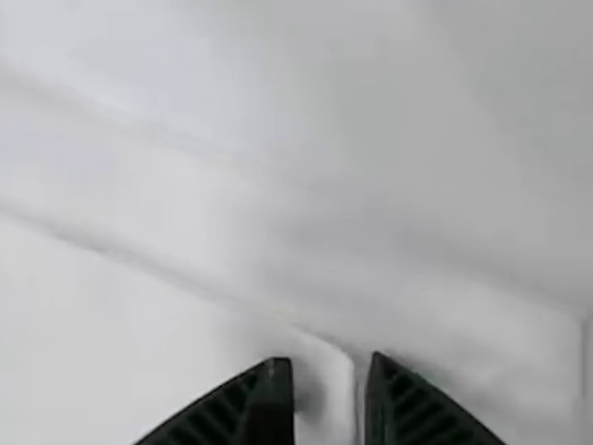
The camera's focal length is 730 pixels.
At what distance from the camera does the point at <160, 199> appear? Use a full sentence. The depth of the point at <160, 199> is 12.6 cm.
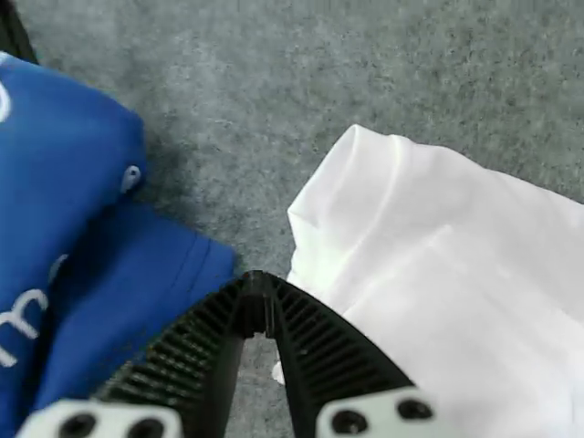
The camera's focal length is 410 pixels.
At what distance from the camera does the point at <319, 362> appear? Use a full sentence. The depth of the point at <319, 362> is 8.9 cm.
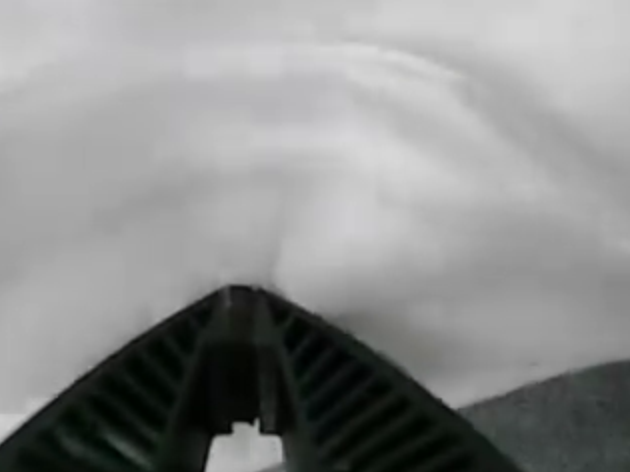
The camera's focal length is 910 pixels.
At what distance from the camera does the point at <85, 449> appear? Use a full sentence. The depth of the point at <85, 449> is 10.5 cm.
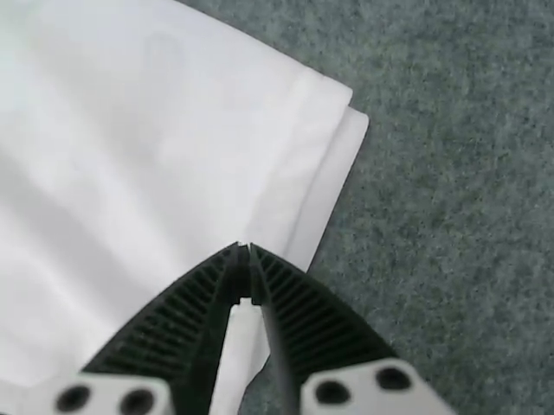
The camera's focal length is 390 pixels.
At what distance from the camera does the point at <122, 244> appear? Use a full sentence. The depth of the point at <122, 244> is 13.5 cm.
